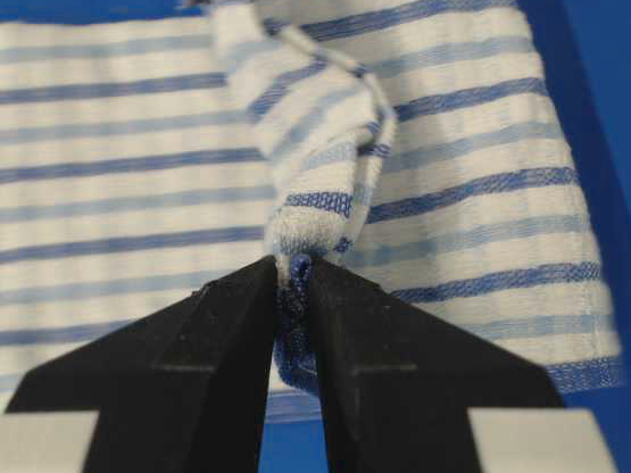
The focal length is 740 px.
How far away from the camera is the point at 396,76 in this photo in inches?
9.72

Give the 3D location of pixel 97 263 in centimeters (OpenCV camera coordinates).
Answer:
(-6.8, 0.8, 23.1)

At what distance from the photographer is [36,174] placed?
0.784ft

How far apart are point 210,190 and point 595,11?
0.491 feet

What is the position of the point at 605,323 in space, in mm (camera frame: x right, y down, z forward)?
(88, 26, 225)

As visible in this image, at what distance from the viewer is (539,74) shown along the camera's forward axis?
246mm

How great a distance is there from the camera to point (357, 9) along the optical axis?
25.2 cm

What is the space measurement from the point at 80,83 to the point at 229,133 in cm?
5.3

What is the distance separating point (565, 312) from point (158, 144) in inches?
5.46

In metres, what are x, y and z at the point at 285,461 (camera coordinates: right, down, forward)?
(-0.009, 0.067, 0.219)

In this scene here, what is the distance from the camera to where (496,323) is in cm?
22.4

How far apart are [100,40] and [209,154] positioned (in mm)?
55

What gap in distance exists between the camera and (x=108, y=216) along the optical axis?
235mm

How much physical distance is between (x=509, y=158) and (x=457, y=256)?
3.6 cm

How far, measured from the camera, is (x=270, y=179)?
0.236 m

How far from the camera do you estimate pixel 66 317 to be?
0.225m

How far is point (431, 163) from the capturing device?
0.238m

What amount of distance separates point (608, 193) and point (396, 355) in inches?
7.07
